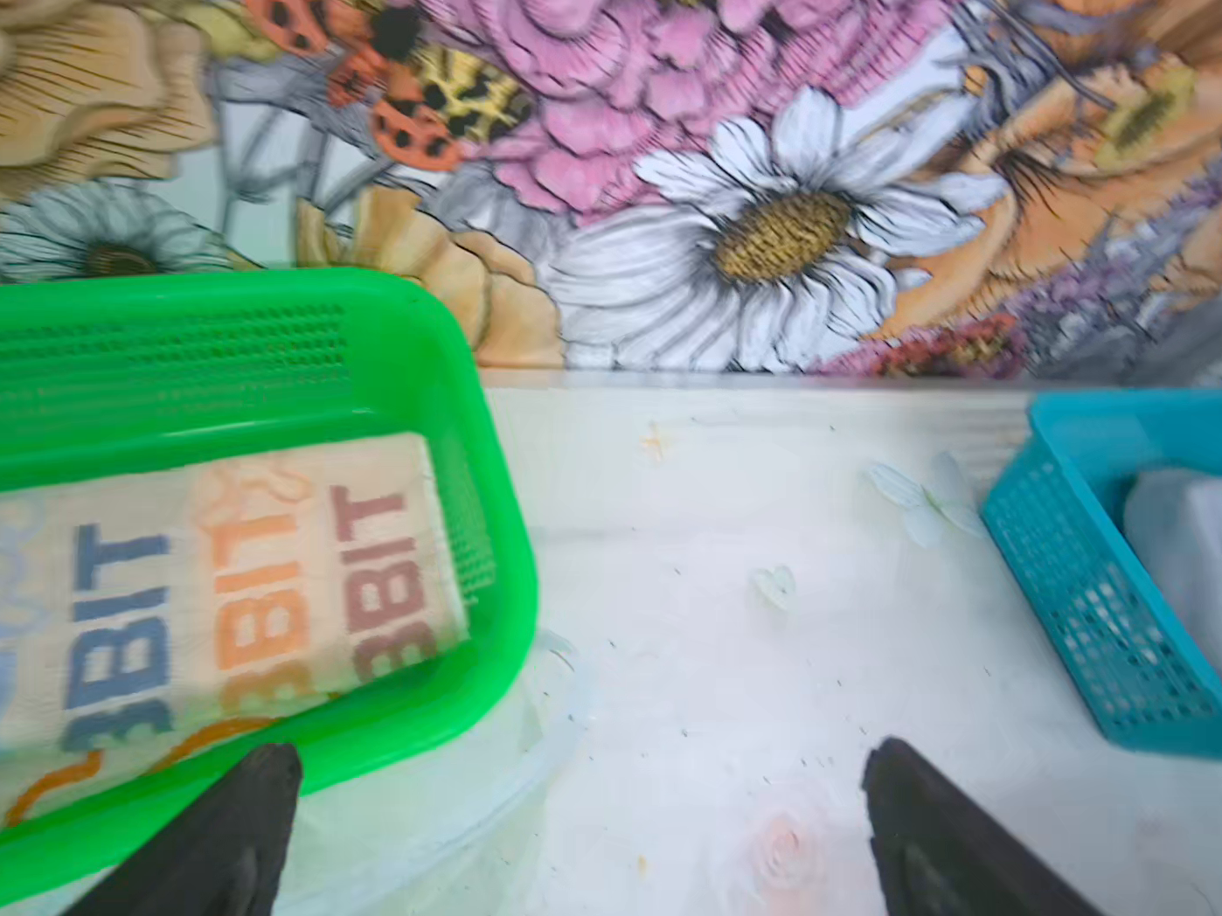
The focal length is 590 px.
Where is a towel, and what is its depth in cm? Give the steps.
Pixel: (82, 628)
Opposite edges: (86, 482), (151, 769)
Apparent size = √((151 - 86)² + (769 - 482)²) = 294 px
Actual size ≈ 14.4 cm
Depth = focal length · actual size / apparent size = 590 · 14.4 / 294 = 28.9 cm
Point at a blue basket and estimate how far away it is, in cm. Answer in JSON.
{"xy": [1155, 694], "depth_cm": 38.6}
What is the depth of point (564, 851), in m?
0.317
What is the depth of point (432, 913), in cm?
29.1
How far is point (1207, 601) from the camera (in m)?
0.439
